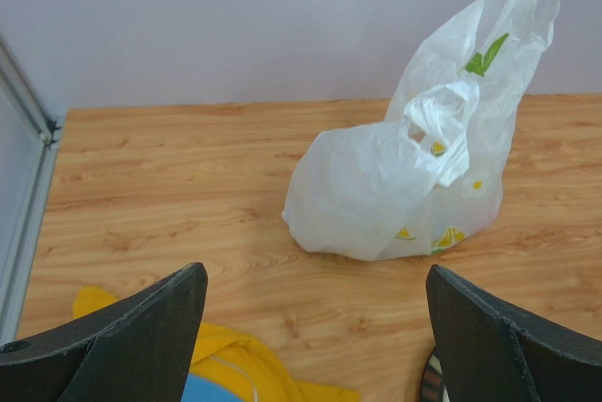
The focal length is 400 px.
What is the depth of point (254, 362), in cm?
46.2
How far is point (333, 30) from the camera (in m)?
0.631
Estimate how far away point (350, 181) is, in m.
0.384
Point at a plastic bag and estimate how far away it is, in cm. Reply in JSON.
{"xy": [395, 189], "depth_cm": 37.1}
